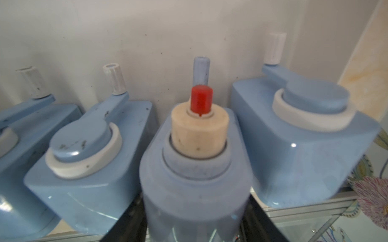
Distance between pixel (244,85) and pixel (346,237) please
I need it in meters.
0.454 m
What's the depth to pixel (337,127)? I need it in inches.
2.7 in
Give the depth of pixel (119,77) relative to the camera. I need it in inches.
4.0 in
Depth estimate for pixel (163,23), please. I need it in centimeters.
10.0 cm
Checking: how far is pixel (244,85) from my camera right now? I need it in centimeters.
11.7 cm
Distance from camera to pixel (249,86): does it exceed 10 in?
Nope
